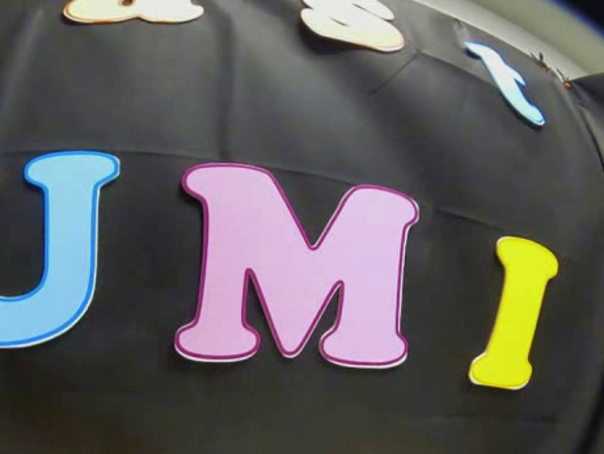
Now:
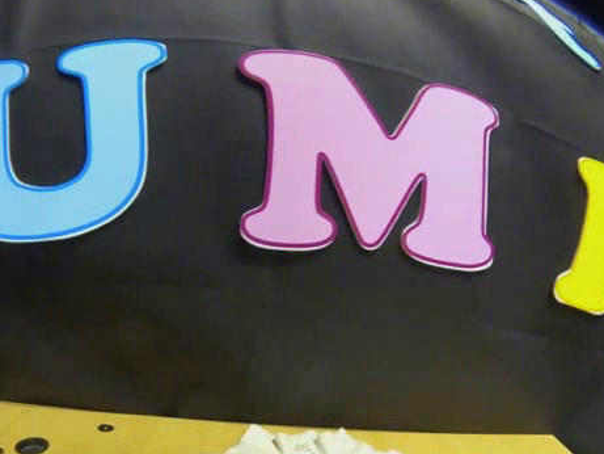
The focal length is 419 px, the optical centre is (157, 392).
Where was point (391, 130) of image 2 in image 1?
[313, 241]
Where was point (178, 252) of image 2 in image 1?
[121, 360]
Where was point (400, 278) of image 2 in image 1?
[318, 380]
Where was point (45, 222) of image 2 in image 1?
[4, 330]
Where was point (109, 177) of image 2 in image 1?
[62, 293]
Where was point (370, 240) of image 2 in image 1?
[289, 349]
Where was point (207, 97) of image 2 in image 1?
[152, 218]
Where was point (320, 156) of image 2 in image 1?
[247, 272]
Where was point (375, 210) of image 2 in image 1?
[295, 320]
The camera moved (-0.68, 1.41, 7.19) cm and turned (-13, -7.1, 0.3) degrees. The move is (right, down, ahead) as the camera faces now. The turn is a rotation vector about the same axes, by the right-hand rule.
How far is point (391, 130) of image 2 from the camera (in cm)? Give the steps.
Match in image 1: (313, 241)
Lens distortion: too large to triangulate
Depth by eye ≈ 33.8 cm
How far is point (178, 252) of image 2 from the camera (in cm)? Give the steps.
Match in image 1: (121, 360)
Lens distortion: too large to triangulate
Depth by eye ≈ 49.9 cm
